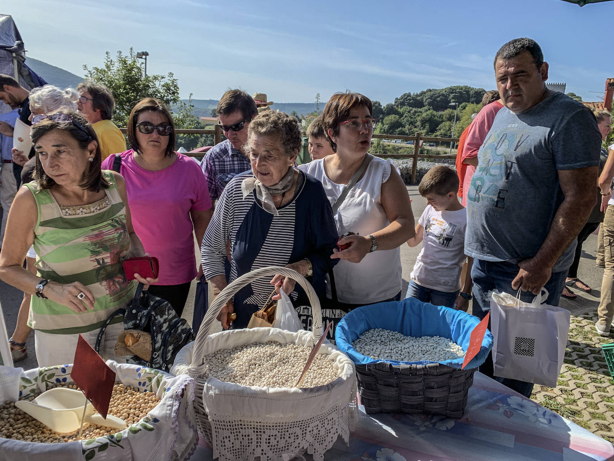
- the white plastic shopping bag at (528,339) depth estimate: 1.83m
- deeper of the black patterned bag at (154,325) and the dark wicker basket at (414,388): The black patterned bag
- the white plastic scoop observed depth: 1.26m
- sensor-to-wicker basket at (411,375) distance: 1.45m
